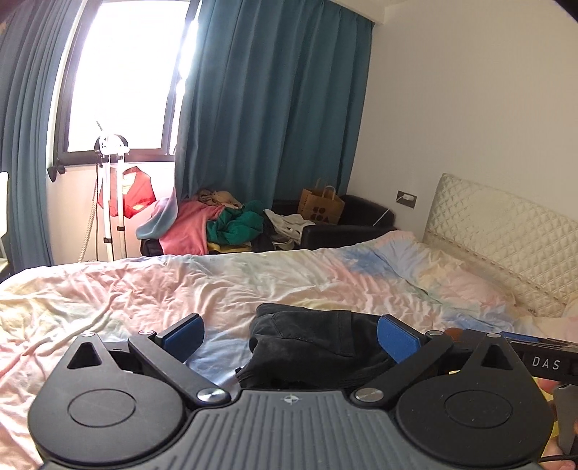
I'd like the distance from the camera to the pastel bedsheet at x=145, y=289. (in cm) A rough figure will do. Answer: It's about 71 centimetres away.
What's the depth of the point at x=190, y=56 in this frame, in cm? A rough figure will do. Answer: Roughly 132 centimetres.
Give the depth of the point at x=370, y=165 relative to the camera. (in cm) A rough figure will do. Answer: That's 199 centimetres.
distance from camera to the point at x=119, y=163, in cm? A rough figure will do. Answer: Roughly 121 centimetres from the viewpoint.
